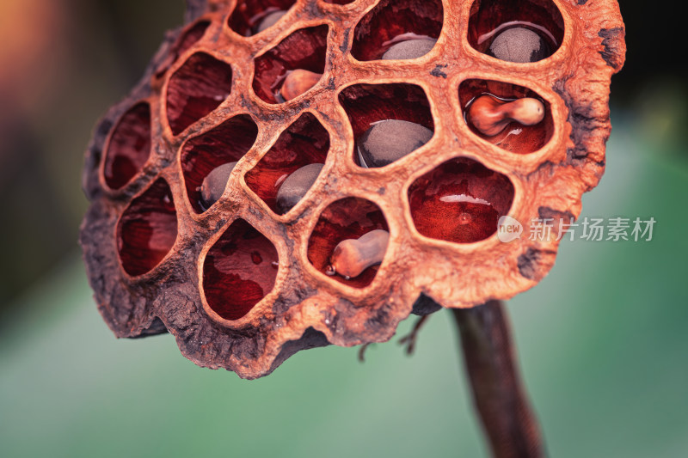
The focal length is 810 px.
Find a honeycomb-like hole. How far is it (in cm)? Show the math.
Position in the image: (460, 201)
Edges: (411, 209), (513, 192)
Size in the image = √((513 − 411)² + (209 − 192)²) = 103 px
Real size ≈ 1.7 cm
Distance from the camera = focal length × real size / size in the image = 810 × 1.7 / 103 = 13.4 cm
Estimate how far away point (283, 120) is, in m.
0.138
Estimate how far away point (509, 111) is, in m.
0.128
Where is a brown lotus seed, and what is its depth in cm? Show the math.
Position in the image: (503, 113)
Edges: (469, 116), (543, 110)
Size in the image = √((543 − 469)² + (116 − 110)²) = 74 px
Real size ≈ 1.2 cm
Distance from the camera = focal length × real size / size in the image = 810 × 1.2 / 74 = 13.1 cm
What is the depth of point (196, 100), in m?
0.155
